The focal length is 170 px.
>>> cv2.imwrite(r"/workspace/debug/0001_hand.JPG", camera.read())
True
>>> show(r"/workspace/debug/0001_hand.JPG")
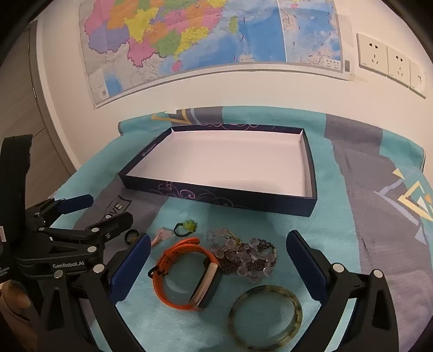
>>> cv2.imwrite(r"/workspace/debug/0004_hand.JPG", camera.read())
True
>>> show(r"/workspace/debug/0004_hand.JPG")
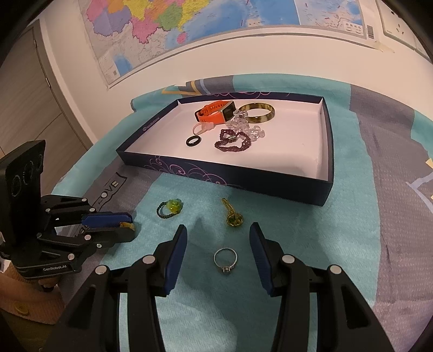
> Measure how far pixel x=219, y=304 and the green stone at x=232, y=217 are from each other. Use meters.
I'd say 0.073 m.
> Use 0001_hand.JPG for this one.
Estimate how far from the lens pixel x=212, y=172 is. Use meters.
0.260 m.
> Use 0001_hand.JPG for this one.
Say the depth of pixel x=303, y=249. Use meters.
Somewhere near 0.081 m.
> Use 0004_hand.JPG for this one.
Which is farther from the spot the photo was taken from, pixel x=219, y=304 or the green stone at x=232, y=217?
The more distant is the green stone at x=232, y=217.
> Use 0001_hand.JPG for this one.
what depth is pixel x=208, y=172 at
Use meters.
Roughly 0.263 m.
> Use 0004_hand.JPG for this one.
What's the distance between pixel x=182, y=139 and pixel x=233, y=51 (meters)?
Somewhere around 0.243 m.
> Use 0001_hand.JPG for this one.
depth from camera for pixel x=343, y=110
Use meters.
Around 0.275 m.
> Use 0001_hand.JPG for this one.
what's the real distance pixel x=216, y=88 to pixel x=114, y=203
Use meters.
Around 0.352 m, point to point.
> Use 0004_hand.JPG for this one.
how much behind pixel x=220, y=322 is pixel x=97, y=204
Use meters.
It's 0.123 m deeper.
